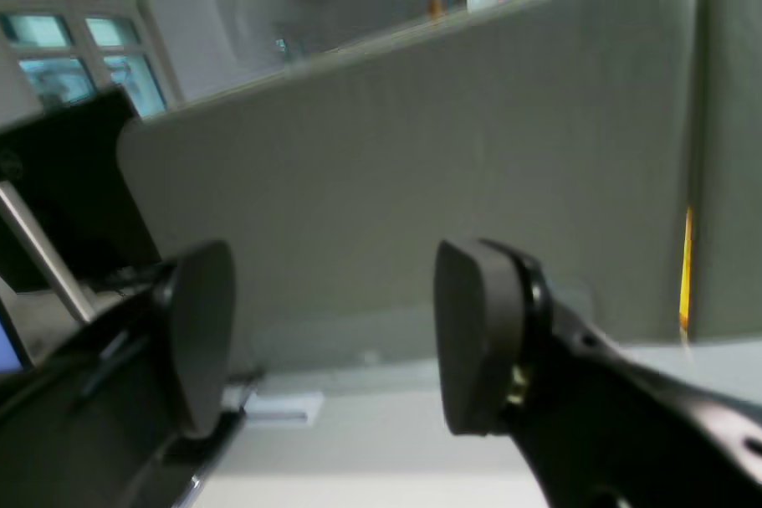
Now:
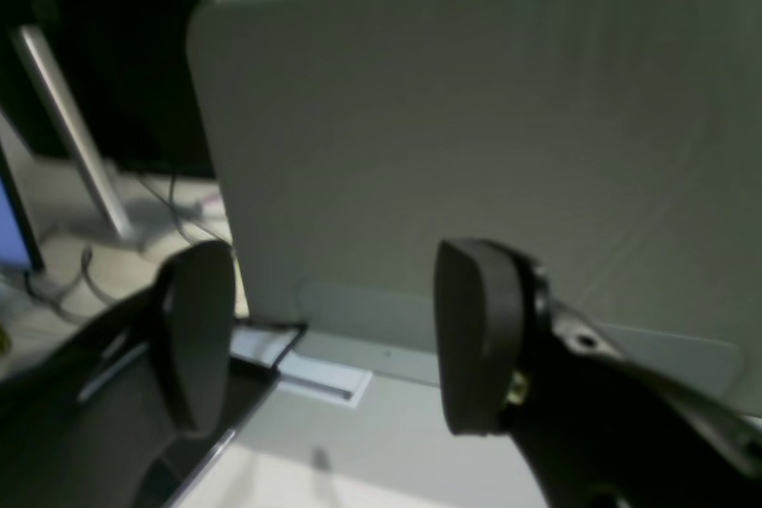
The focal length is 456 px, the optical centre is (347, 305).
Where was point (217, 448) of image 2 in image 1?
[196, 482]
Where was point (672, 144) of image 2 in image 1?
[478, 154]
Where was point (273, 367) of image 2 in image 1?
[240, 410]
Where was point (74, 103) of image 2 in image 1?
[45, 235]
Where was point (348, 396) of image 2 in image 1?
[305, 418]
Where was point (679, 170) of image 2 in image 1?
[491, 170]
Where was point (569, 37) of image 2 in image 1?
[383, 100]
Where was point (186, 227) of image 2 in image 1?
hidden
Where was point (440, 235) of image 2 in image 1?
[346, 263]
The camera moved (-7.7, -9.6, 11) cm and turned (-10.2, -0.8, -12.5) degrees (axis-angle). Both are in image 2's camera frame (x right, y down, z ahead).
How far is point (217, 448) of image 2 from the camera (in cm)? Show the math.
Same point in image 1: (196, 482)
Lens distortion: small
Corrected for the turn = (196, 482) rotated by (10.2, 0.8, 12.5) degrees = (185, 360)
Disparity in y = 360 - 448 = -88 px
Pixels from centre = 360 - 305 = 55 px
Depth = (focal length * move down - pixels from centre * move ahead) / disparity = (456 * (-9.6) - 55 * 11) / (-88) = (-4377.6 - 605) / (-88) = -4982.6 / (-88) = 56.6 cm
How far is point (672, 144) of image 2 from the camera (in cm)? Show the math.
Same point in image 1: (478, 154)
Lens distortion: small
Corrected for the turn = (478, 154) rotated by (10.2, 0.8, 12.5) degrees = (536, 93)
Disparity in x = 536 - 672 = -136 px
Pixels from centre = 536 - 347 = 189 px
Depth = (focal length * move right - pixels from centre * move ahead) / disparity = (456 * (-7.7) - 189 * 11) / (-136) = (-3511.2 - 2079) / (-136) = -5590.2 / (-136) = 41.1 cm
